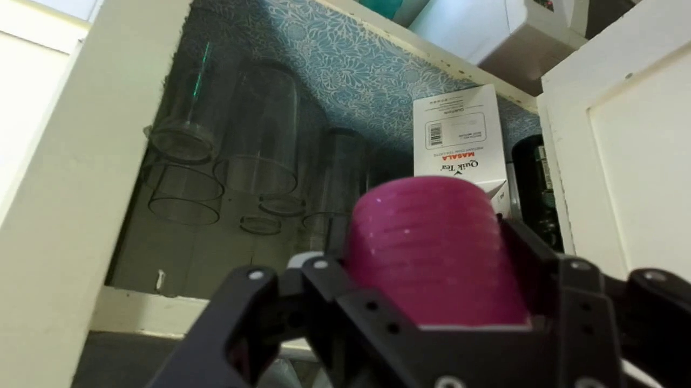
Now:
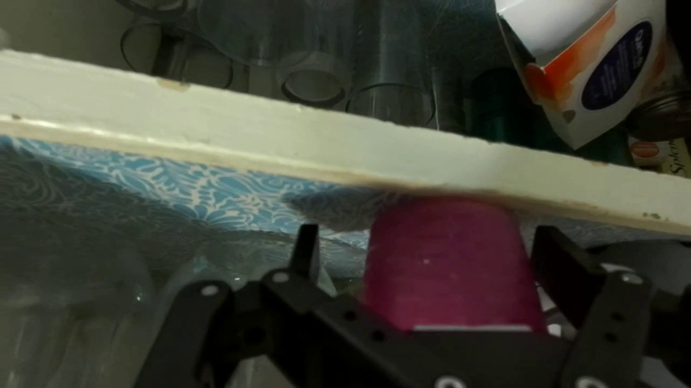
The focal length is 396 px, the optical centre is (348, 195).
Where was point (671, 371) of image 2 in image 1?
on the gripper
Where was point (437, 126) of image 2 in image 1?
hidden
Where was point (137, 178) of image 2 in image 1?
hidden
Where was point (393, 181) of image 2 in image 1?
hidden
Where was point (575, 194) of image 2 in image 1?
hidden
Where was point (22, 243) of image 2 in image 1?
[102, 357]
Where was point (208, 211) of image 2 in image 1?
hidden
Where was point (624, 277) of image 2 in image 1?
on the gripper
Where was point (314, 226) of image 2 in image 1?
on the gripper
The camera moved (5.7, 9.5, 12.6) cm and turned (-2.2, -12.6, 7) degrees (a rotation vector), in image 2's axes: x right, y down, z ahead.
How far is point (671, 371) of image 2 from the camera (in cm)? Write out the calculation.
In image 1: it moves with the camera, so can't triangulate
Estimated depth ≈ 11.4 cm
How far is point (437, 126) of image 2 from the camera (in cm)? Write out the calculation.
In image 1: hidden, so can't triangulate
Estimated depth ≈ 47.2 cm
